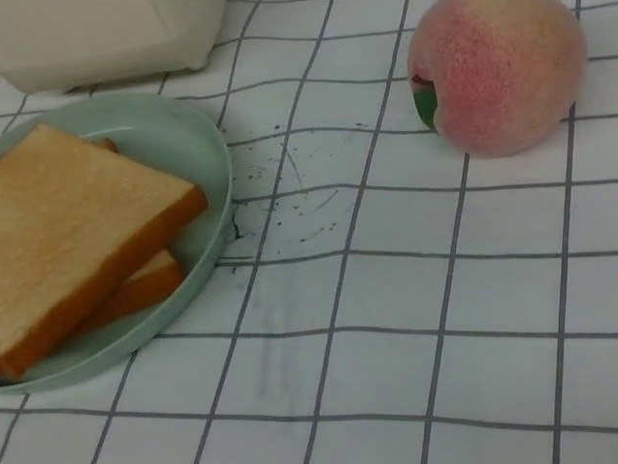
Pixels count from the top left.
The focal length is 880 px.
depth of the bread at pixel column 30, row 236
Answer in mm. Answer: It's roughly 411mm from the lens.
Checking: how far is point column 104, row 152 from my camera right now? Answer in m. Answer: Roughly 0.447m from the viewpoint.
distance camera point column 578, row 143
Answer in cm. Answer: Roughly 40.2cm from the viewpoint.
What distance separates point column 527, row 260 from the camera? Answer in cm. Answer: Roughly 37.0cm.
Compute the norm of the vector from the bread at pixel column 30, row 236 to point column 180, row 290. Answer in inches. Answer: Roughly 2.9in.
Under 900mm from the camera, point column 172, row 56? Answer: Yep.
